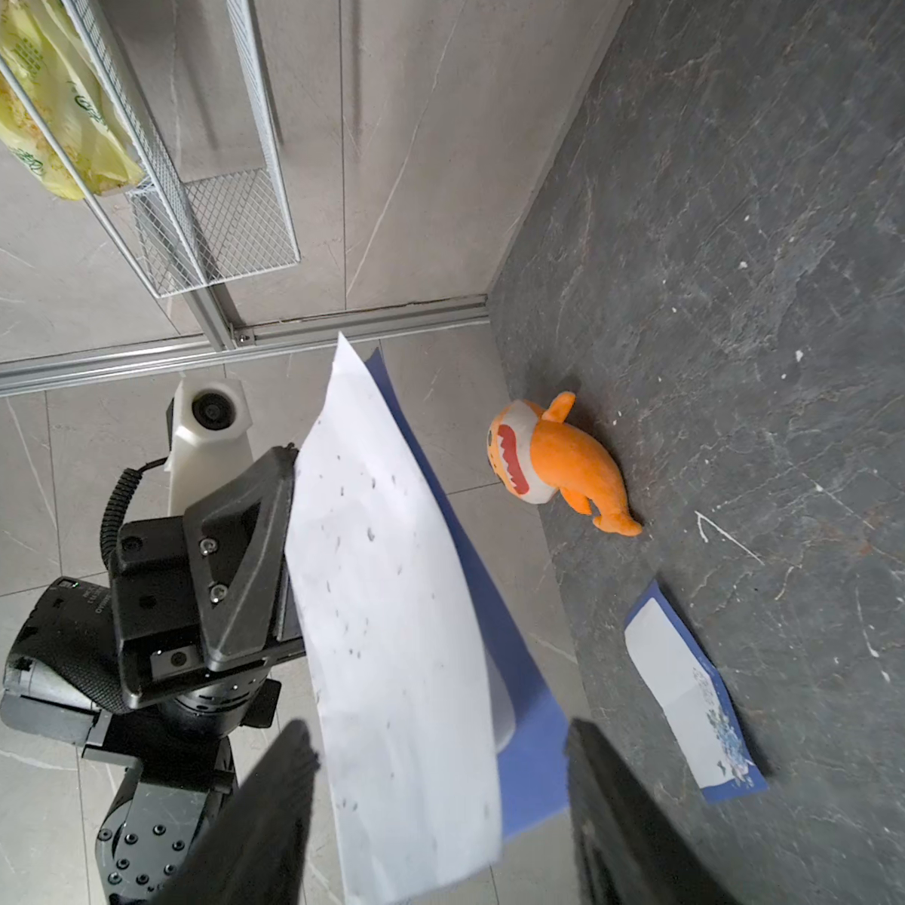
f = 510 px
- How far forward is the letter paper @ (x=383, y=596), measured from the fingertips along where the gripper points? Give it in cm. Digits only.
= 3.8
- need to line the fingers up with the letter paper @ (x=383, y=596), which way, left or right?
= left
